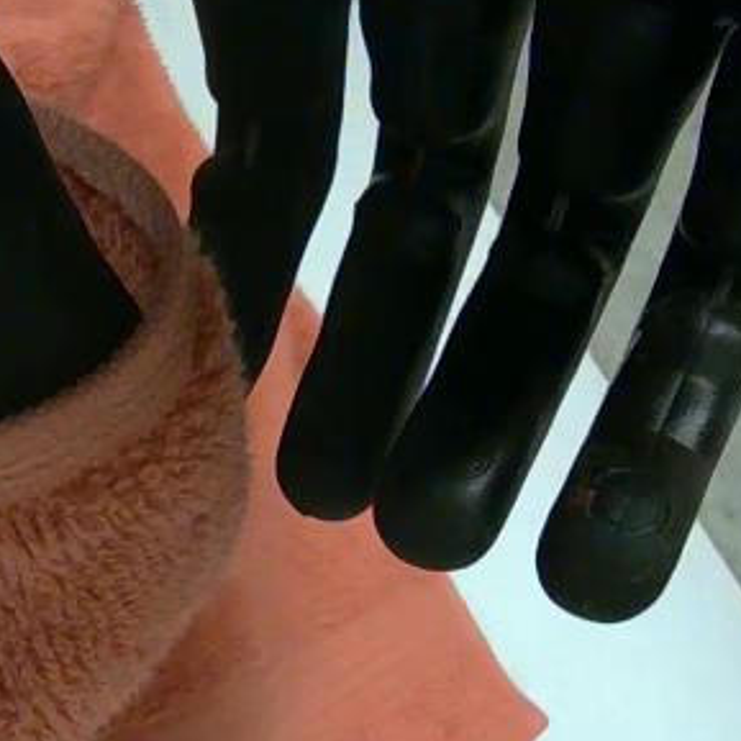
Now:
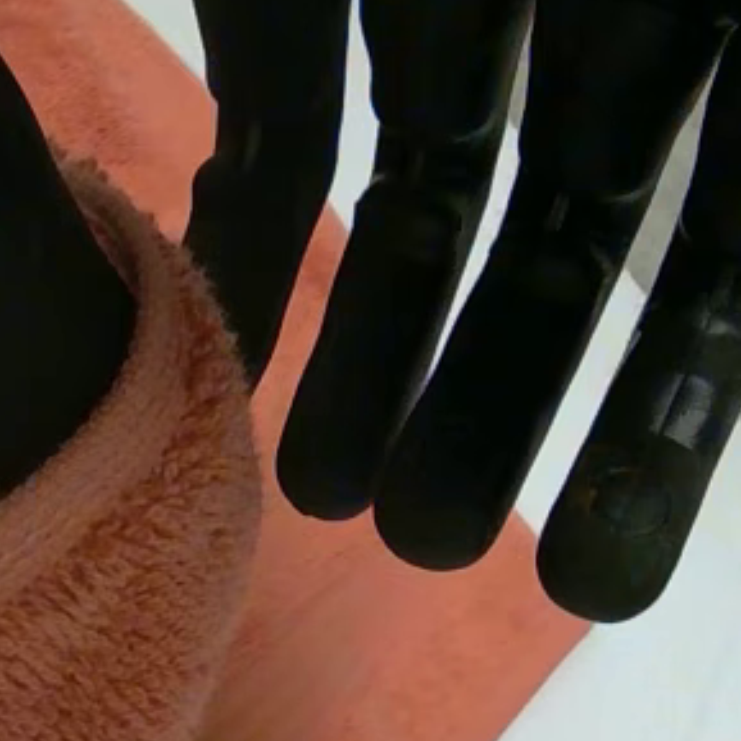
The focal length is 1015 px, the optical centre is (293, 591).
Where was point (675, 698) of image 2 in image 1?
out of view
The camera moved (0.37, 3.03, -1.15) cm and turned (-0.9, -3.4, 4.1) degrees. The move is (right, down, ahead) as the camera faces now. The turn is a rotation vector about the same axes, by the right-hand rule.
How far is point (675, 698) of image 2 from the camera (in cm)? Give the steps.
Same point in image 1: out of view, so can't triangulate
Depth by eye ≈ 41.8 cm
